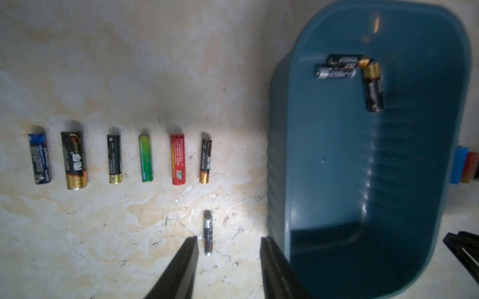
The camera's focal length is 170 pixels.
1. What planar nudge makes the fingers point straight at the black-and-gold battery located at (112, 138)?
Left by 10.9 cm / up by 2.9 cm
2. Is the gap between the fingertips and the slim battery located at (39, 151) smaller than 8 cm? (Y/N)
N
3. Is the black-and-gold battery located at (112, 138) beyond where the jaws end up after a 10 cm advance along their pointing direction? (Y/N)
N
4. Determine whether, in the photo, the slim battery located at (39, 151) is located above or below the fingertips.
Above
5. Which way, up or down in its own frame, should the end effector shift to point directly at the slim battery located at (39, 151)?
Up
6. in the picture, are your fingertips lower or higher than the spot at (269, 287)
Higher
